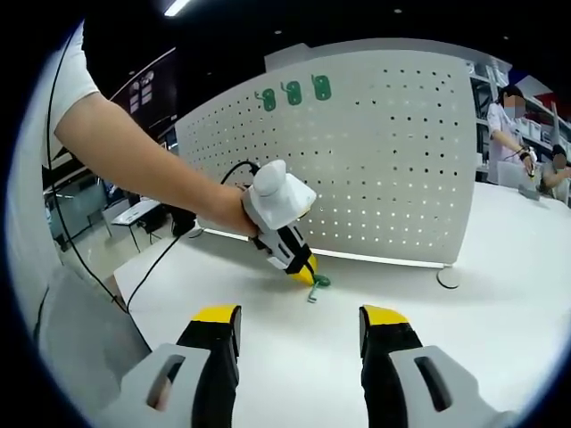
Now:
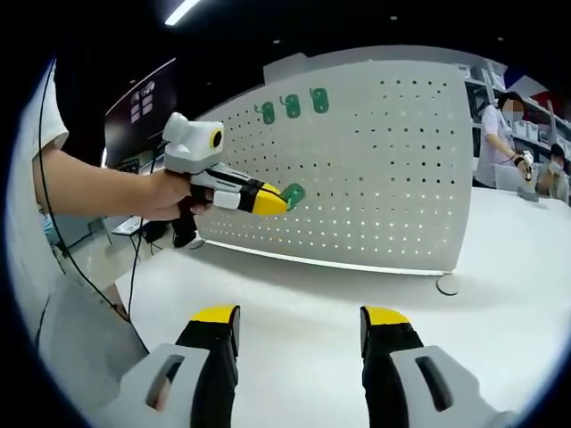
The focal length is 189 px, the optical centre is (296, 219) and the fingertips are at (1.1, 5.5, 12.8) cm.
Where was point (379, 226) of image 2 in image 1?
[380, 215]
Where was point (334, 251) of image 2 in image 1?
[334, 240]
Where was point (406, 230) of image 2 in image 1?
[407, 220]
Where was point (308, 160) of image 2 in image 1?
[309, 147]
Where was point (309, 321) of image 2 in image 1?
[308, 313]
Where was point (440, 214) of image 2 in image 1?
[442, 205]
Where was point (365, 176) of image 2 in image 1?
[367, 165]
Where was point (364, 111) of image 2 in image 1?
[366, 99]
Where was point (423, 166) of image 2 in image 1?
[426, 156]
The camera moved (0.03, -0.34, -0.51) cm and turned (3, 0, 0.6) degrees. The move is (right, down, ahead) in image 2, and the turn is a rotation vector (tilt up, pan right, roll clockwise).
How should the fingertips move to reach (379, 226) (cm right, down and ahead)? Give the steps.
In image 1: (380, 215)
Lens distortion: small
Corrected for the turn = (380, 215) rotated by (-3, 0, -0.6) degrees = (380, 224)
Disparity in y = 224 - 226 = -2 px, too small to triangulate
Estimated depth ~ 30.1 cm
Right of the camera ~ 14.3 cm
Down from the camera ~ 1.1 cm
From the fingertips = (right, down, depth) - fingertips = (14.3, 1.1, 30.1) - (1.1, 5.5, 12.8) = (13.2, -4.4, 17.3) cm
Is that point where the fingertips would close? no
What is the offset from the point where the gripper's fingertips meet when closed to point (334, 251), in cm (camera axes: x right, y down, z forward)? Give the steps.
In image 1: (334, 240)
Lens distortion: small
Corrected for the turn = (334, 240) rotated by (-3, 0, -0.6) degrees = (335, 250)
Disparity in x = 335 - 334 = 1 px, too small to triangulate
Estimated depth ~ 36.4 cm
Right of the camera ~ 7.5 cm
Down from the camera ~ 6.4 cm
From the fingertips = (right, down, depth) - fingertips = (7.5, 6.4, 36.4) - (1.1, 5.5, 12.8) = (6.4, 0.9, 23.6) cm
Is that point where the fingertips would close? no
